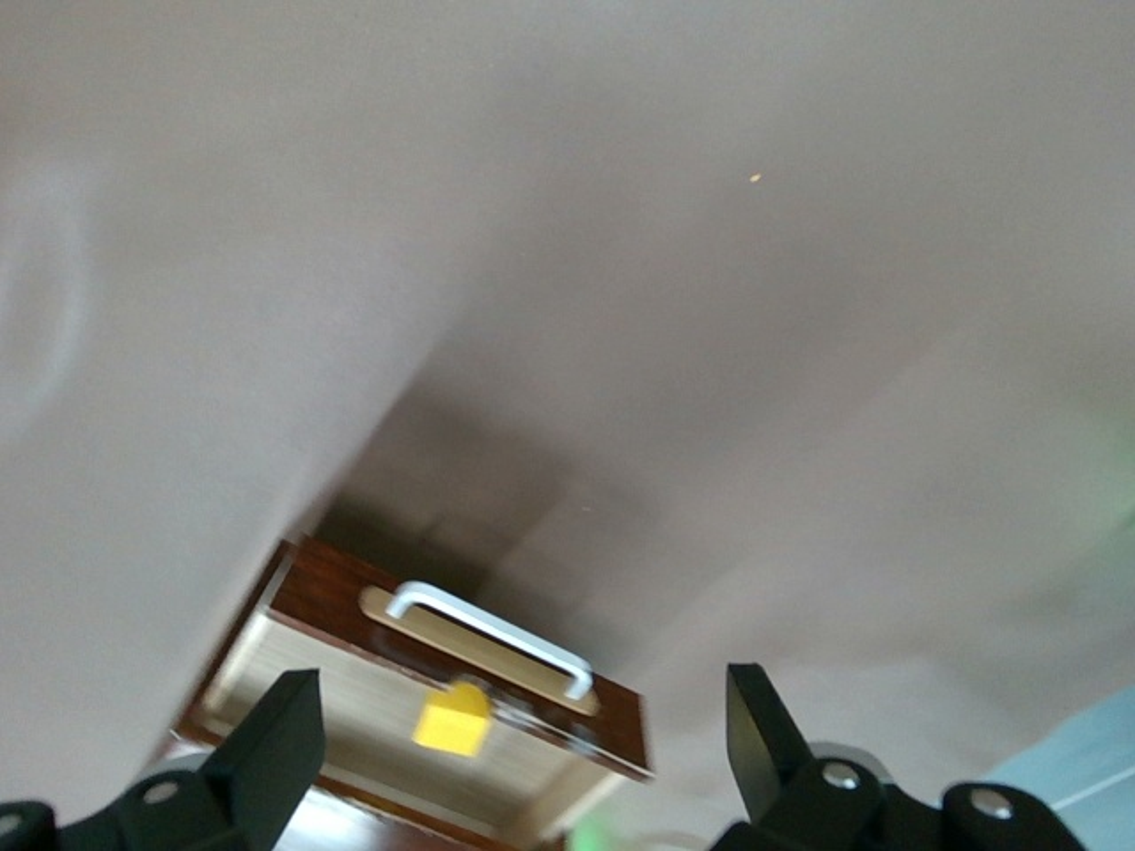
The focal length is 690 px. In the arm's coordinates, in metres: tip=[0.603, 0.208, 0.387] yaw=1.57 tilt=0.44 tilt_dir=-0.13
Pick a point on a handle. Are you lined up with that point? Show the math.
Handle: pixel (412, 594)
Going straight down, the gripper lands at: (581, 224)
Error right in the image: about -0.118 m
Error up in the image: about -0.224 m
Image right, in the arm's axes = (cos(yaw), sin(yaw)) = (cos(1.57), sin(1.57)) = (0.001, 1.000)
Image up, in the arm's axes = (-sin(yaw), cos(yaw)) = (-1.000, 0.001)
Move = error right * image right + error up * image up = -0.118 * (0.001, 1.000) + (-0.224) * (-1.000, 0.001) = (0.224, -0.118) m
New position = tip + move = (0.603, 0.208) + (0.224, -0.118) = (0.827, 0.090) m
Distance to move = sqrt(0.224^2 + (-0.118)^2) = 0.253 m
Lined up (within 0.02 m)? 0.253 >= 0.02, so no
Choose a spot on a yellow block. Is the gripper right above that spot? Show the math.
Yellow block: pixel (454, 718)
Going straight down, the gripper lands at: (581, 224)
Error right in the image: about -0.094 m
Error up in the image: about -0.335 m
Image right, in the arm's axes = (cos(yaw), sin(yaw)) = (cos(1.57), sin(1.57)) = (0.001, 1.000)
Image up, in the arm's axes = (-sin(yaw), cos(yaw)) = (-1.000, 0.001)
Move = error right * image right + error up * image up = -0.094 * (0.001, 1.000) + (-0.335) * (-1.000, 0.001) = (0.335, -0.094) m
New position = tip + move = (0.603, 0.208) + (0.335, -0.094) = (0.938, 0.114) m
Distance to move = sqrt(0.335^2 + (-0.094)^2) = 0.348 m
Lined up (within 0.02 m)? 0.348 >= 0.02, so no
